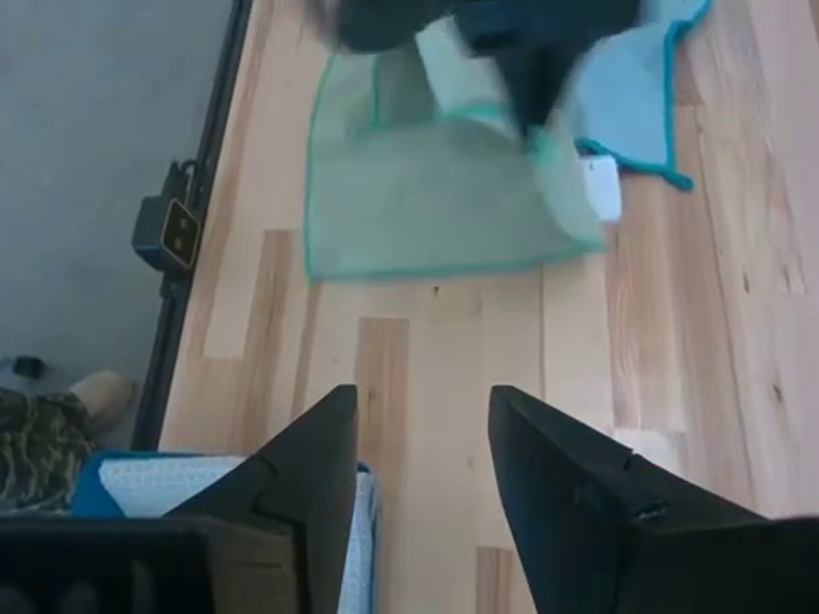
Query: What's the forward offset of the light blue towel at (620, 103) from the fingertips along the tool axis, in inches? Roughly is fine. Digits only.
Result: 15
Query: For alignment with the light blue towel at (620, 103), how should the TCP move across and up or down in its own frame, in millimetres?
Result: right: 191 and up: 57
